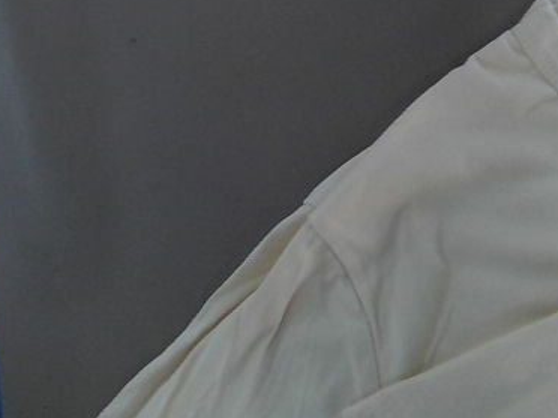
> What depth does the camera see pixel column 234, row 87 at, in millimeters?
It's roughly 349 mm from the lens.
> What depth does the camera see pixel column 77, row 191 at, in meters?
Close to 0.374 m.
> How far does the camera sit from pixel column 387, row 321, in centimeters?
I'd say 29.9 cm.
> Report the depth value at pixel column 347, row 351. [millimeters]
Roughly 303 mm.
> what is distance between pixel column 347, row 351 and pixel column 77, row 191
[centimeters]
The distance is about 17.1 cm.
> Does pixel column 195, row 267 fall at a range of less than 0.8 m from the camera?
yep
